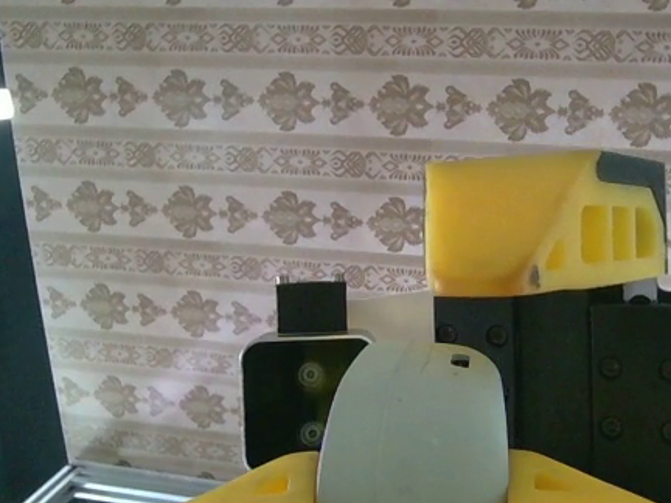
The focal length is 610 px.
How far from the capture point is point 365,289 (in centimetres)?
76.9

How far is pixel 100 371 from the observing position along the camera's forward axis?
91.8 centimetres

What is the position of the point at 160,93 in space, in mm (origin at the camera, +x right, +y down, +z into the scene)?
(-214, -195, 775)

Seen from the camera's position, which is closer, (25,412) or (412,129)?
(412,129)

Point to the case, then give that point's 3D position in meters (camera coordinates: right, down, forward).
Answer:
(412, 489), at (0.010, 0.030, 0.076)

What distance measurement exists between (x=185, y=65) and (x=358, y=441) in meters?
0.742

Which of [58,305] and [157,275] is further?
[58,305]

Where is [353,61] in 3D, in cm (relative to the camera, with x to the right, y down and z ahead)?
(2.2, -21.8, 69.9)

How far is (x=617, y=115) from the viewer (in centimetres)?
63.5

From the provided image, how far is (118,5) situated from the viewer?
75.8 cm

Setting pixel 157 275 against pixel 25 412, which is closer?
pixel 157 275

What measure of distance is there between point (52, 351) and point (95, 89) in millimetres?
393

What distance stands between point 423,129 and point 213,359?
42.7 centimetres

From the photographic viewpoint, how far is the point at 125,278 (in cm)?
86.1

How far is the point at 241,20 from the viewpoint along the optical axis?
72.2 cm

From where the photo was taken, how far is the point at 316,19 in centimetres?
69.8

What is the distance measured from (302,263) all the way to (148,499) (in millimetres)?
447

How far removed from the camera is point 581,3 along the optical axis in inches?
24.31
